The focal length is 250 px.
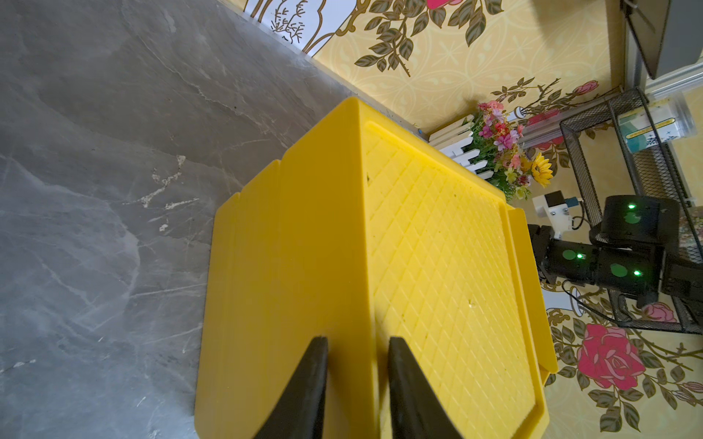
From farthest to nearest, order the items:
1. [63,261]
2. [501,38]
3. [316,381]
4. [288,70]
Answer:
[501,38] > [288,70] > [63,261] > [316,381]

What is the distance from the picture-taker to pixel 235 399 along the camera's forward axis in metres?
0.156

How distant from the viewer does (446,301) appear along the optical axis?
12.8 centimetres

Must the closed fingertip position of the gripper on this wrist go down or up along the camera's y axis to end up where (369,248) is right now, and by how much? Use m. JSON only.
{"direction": "up", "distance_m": 0.039}

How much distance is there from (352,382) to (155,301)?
224 millimetres

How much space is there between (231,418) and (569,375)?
793 mm

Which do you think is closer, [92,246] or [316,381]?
[316,381]

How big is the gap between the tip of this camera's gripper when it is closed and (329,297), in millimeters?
22

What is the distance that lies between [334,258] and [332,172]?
0.115 ft

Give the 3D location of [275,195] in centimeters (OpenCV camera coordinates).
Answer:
(-4.9, -1.1, 15.4)

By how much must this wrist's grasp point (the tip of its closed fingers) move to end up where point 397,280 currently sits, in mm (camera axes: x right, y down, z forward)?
(18, -24, 8)

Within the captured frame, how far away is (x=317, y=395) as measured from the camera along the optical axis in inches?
2.78

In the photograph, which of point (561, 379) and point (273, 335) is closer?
point (273, 335)

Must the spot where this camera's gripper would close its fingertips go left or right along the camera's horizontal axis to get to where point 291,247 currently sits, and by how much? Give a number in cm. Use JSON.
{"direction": "left", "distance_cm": 3.3}

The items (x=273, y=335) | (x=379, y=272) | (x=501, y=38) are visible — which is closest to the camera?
(x=379, y=272)

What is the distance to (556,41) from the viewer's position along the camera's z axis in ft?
1.397

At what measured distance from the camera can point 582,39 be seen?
423mm

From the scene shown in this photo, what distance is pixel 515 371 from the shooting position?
0.548 ft

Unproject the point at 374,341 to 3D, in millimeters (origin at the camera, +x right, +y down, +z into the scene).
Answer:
(7, 38, 77)

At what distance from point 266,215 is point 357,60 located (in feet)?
1.290

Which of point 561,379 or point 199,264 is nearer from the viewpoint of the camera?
point 199,264

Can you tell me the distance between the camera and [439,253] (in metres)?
0.132

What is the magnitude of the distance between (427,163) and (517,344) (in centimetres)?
14.2

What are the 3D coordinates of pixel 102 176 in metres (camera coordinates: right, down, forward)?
(-0.215, -0.029, 0.210)

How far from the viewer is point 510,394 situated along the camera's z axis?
0.159 metres

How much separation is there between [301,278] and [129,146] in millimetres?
228

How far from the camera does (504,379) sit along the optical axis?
156 millimetres
